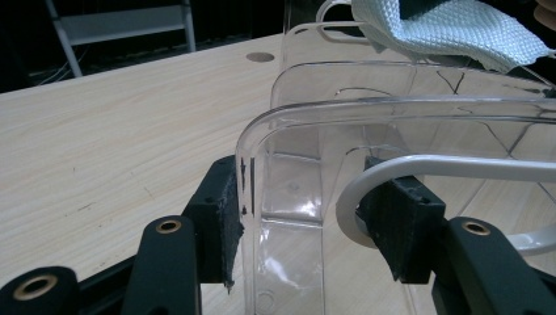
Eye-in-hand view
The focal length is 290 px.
Operator: What's the camera's distance to point x=525, y=171, in millimetres? Leave out the unit.
Robot: 83
Operator: Depth reading at the cloth seen at x=453, y=25, in millimetres? Leave out the unit.
Robot: 184
Operator: Need to know the nearer one: point x=456, y=206 or point x=302, y=261.
Robot: point x=302, y=261
Operator: Find the depth of point x=244, y=285. Report lengths in millimetres. Leave out the unit.
Robot: 182
Operator: Please identify which of point x=540, y=213 and point x=143, y=30 is nearest the camera.
Robot: point x=540, y=213
Operator: How far is point x=341, y=211 from me, looking through this camera, in millimetres? Leave out the unit.
Robot: 94
